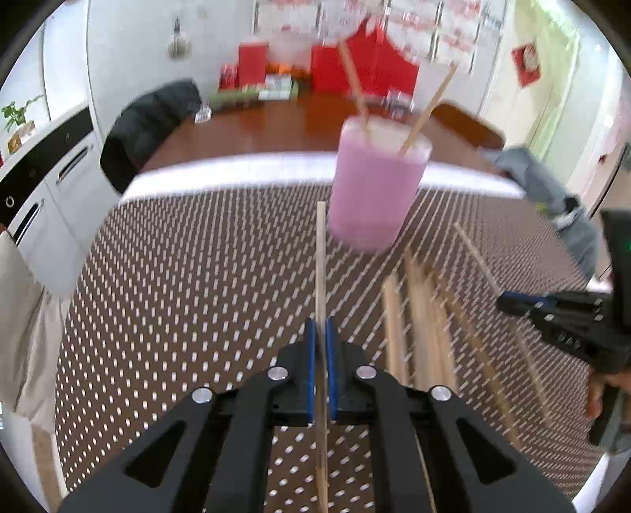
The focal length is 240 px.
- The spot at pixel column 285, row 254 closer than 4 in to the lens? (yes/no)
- No
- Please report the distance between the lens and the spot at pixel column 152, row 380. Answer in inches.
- 5.6 in
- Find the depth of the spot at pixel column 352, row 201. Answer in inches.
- 8.6 in
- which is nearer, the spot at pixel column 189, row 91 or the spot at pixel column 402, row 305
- The spot at pixel column 402, row 305
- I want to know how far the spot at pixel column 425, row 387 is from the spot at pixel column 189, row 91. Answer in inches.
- 39.2 in
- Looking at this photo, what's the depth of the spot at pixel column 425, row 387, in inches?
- 6.4 in
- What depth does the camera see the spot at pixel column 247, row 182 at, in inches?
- 12.3 in
